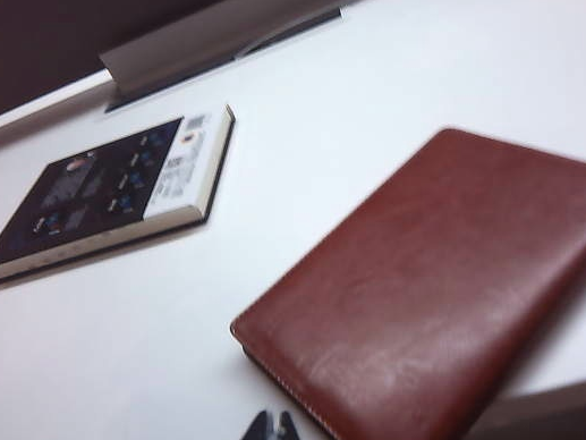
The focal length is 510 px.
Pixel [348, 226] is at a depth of 13.6 inches.
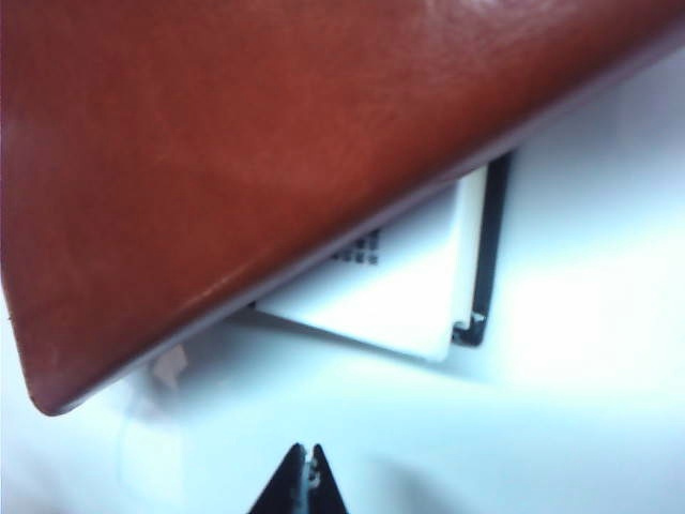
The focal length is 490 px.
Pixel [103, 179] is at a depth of 4.7 inches.
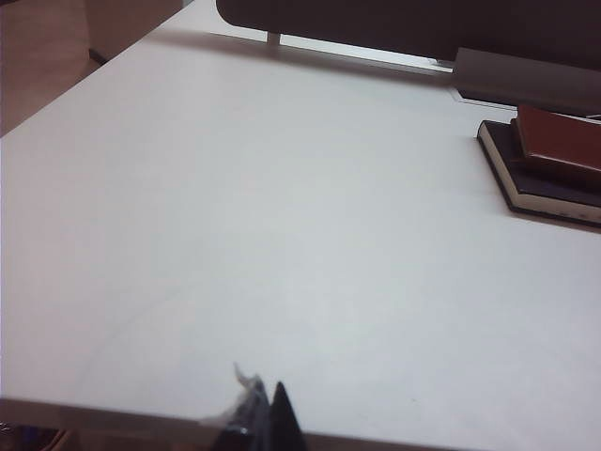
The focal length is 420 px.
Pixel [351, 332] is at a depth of 10.5 inches.
